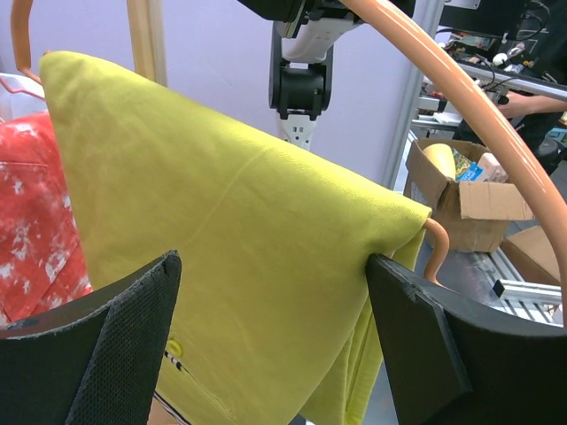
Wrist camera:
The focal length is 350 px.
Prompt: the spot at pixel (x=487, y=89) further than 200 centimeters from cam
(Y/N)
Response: N

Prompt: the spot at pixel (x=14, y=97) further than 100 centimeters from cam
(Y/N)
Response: N

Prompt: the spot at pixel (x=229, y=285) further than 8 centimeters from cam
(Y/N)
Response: Y

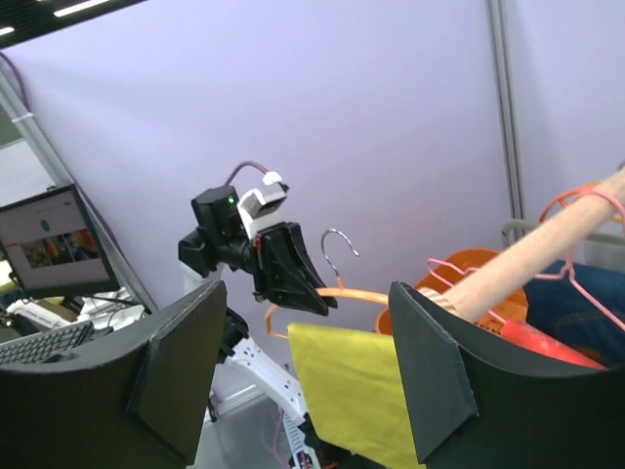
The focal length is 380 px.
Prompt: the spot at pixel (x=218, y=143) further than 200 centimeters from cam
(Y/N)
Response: N

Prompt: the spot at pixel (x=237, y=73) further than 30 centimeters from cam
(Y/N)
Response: Y

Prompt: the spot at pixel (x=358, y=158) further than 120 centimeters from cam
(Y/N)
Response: N

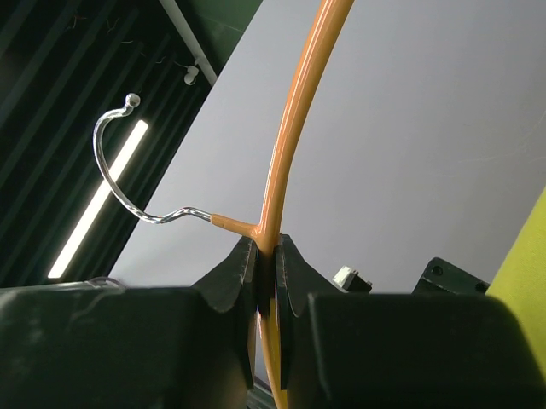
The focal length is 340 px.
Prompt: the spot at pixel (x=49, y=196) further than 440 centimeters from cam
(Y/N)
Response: N

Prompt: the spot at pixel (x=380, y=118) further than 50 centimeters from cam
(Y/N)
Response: Y

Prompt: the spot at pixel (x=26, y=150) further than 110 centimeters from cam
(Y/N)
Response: Y

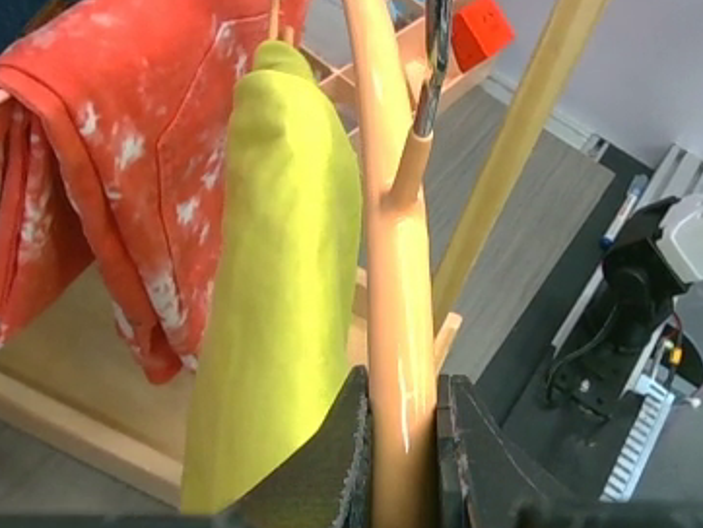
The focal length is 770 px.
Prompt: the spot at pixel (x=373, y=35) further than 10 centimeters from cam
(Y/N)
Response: Y

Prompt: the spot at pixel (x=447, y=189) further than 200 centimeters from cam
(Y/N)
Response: N

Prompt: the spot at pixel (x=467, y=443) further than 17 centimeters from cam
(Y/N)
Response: N

